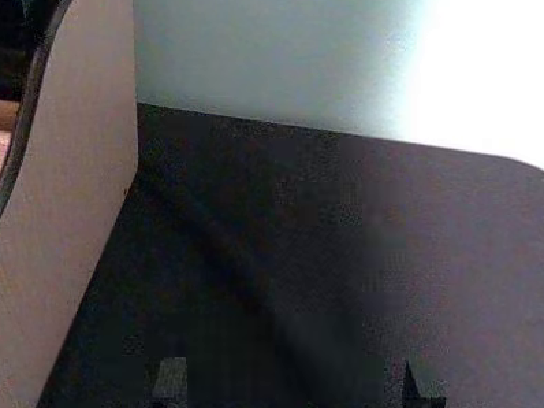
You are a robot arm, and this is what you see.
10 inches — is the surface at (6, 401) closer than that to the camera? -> Yep
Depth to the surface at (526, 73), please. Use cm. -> 37.8 centimetres
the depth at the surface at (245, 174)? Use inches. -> 13.4 inches
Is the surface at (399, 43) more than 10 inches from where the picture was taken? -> Yep
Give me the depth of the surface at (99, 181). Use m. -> 0.256 metres
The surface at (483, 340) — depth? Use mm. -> 271 millimetres
